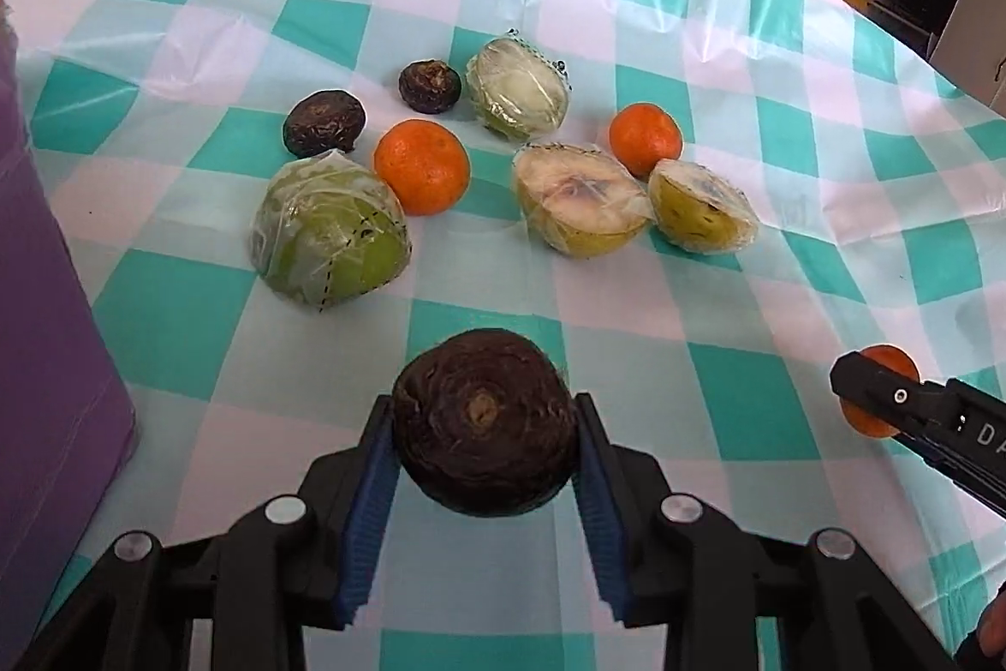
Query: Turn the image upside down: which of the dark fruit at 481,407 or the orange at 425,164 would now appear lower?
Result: the orange
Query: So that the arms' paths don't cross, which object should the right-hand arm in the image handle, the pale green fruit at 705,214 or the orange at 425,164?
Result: the pale green fruit
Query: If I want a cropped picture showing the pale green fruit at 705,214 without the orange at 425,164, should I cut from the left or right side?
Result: left
